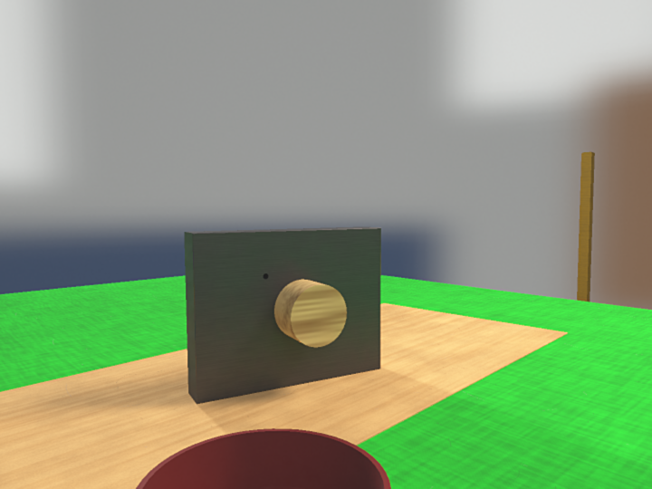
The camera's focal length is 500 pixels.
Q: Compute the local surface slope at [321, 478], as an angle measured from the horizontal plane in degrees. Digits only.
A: 85
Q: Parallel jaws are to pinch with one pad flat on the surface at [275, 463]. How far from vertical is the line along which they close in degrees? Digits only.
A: 86
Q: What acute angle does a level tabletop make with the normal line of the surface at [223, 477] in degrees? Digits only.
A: 5
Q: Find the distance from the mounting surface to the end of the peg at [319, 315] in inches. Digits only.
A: 1.1
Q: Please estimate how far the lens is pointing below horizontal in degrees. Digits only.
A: 4
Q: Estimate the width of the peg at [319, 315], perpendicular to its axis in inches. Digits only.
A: 1.6
